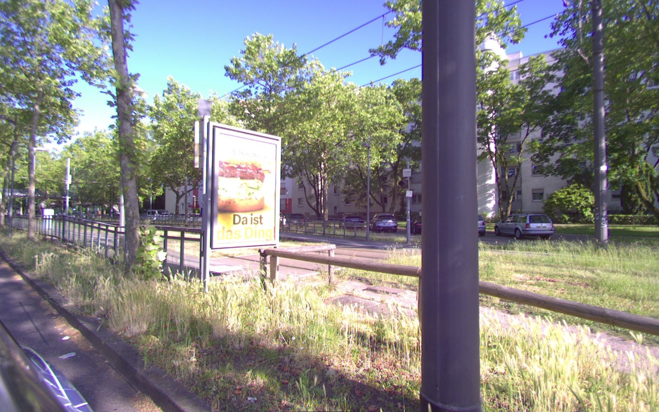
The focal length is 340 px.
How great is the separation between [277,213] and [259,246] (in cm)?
68

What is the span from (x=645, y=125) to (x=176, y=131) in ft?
102

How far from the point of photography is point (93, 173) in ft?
160

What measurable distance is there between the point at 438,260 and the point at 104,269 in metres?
8.48

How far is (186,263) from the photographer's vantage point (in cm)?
907

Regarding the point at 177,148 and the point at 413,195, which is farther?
the point at 413,195

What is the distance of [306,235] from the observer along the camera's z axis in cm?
1941

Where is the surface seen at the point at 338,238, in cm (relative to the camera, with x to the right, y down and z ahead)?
(73, 170, 1760)

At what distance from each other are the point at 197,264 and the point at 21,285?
3.52 m

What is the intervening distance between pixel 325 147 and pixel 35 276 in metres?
26.7

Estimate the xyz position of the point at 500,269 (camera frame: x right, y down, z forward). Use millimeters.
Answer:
(4020, 1438, 7795)

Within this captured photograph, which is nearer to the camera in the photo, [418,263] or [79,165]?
[418,263]

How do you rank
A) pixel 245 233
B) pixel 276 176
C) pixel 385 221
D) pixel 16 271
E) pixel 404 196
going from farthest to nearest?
pixel 404 196
pixel 385 221
pixel 16 271
pixel 276 176
pixel 245 233

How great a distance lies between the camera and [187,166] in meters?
35.4

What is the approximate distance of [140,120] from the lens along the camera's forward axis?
18.3 ft

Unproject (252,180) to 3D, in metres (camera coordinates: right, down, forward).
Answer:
(-1.24, -0.40, 5.88)

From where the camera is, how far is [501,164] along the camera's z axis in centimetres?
3372

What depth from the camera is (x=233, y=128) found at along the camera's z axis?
224 inches

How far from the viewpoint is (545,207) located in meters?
33.8

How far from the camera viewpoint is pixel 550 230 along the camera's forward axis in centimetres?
1885

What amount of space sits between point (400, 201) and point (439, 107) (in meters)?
46.7

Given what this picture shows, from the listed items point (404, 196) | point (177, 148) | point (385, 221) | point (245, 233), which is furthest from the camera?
point (404, 196)

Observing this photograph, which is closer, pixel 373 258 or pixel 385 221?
pixel 373 258
